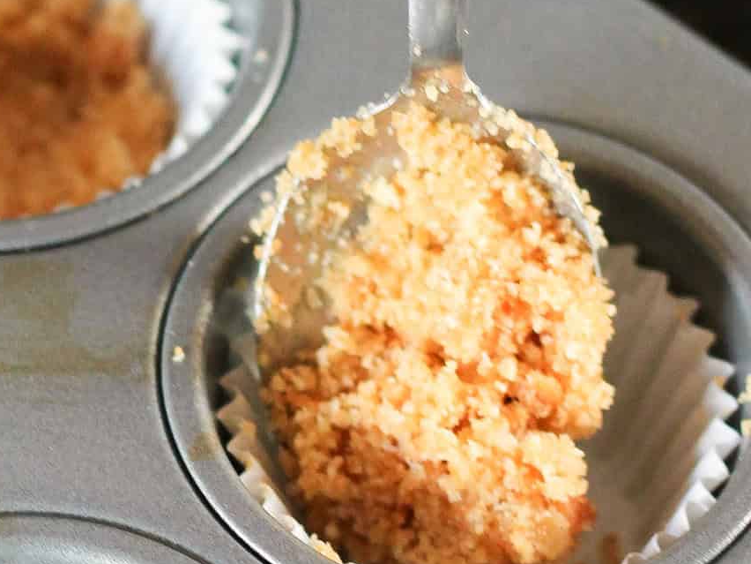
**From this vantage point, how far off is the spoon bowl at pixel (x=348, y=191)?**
~399 mm

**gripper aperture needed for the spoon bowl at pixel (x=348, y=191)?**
~33 mm

